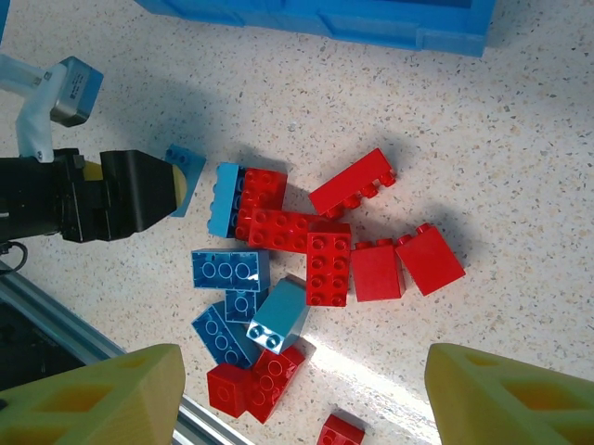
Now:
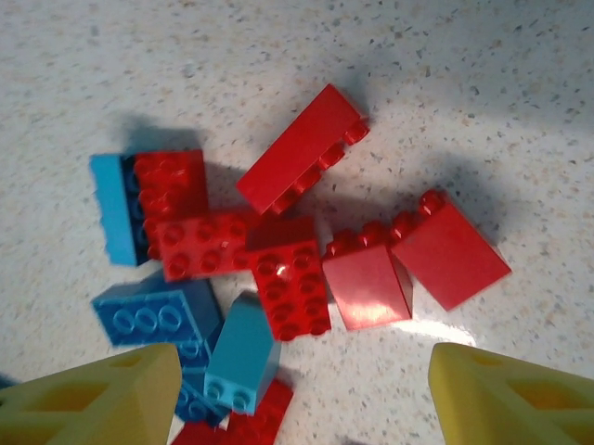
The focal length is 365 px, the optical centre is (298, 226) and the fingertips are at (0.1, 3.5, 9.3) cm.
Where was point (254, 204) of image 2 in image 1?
[316, 209]
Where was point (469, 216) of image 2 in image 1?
[449, 245]
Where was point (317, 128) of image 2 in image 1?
[365, 171]
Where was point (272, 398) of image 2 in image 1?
[289, 357]
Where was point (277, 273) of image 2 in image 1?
[322, 250]
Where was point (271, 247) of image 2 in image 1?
[323, 232]
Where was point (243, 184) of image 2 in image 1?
[312, 195]
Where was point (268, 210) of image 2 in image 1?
[324, 214]
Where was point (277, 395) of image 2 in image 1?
[292, 357]
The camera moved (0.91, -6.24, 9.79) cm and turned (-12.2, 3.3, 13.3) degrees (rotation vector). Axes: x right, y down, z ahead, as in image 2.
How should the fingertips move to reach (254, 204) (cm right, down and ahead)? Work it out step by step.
Match in image 1: (316, 209)
Lens distortion: small
Without the rotation = (316, 209) rotated by (12.2, -3.3, -13.3) degrees = (282, 128)
Shift in y = 128 - 204 = -76 px
Pixels from centre = 128 - 226 = -98 px
Depth = (focal length * move down - pixels from centre * move ahead) / shift = (365 * (-6.24) - (-98) * 9.79) / (-76) = (-2277.6 - (-959.42)) / (-76) = -1318.18 / (-76) = 17.3 cm
Right of the camera = (x - centre x) * depth / focal length = (254 - 298) * 17.3 / 365 = -2.1 cm
Down from the camera = (y - centre y) * depth / focal length = (204 - 226) * 17.3 / 365 = -1.0 cm
From the fingertips = (right, down, depth) - fingertips = (-2.1, -1.0, 17.3) - (0.1, 3.5, 9.3) = (-2.2, -4.5, 8.0) cm
Between the fingers? no
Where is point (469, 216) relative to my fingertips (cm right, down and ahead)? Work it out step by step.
Match in image 1: (449, 245)
Lens distortion: small
Without the rotation = (449, 245) rotated by (12.2, -3.3, -13.3) degrees = (419, 135)
Shift in y = 135 - 216 = -81 px
Pixels from centre = 135 - 226 = -91 px
Depth = (focal length * move down - pixels from centre * move ahead) / shift = (365 * (-6.24) - (-91) * 9.79) / (-81) = (-2277.6 - (-890.89)) / (-81) = -1386.71 / (-81) = 17.1 cm
Right of the camera = (x - centre x) * depth / focal length = (469 - 298) * 17.1 / 365 = 8.0 cm
Down from the camera = (y - centre y) * depth / focal length = (216 - 226) * 17.1 / 365 = -0.5 cm
From the fingertips = (right, down, depth) - fingertips = (8.0, -0.5, 17.1) - (0.1, 3.5, 9.3) = (7.9, -4.0, 7.8) cm
Between the fingers? no
